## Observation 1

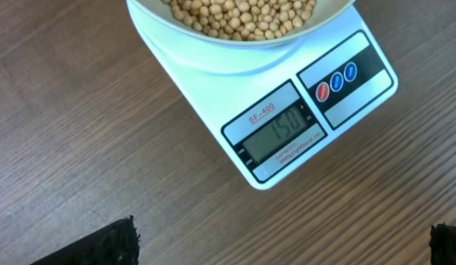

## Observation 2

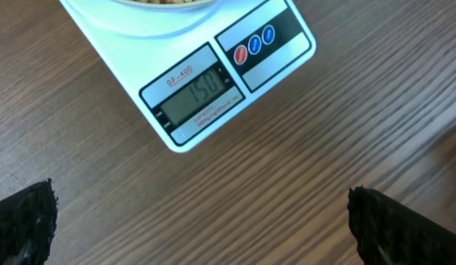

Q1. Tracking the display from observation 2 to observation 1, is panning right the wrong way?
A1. no

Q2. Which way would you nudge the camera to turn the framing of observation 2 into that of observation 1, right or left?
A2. left

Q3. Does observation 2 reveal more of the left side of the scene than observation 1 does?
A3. no

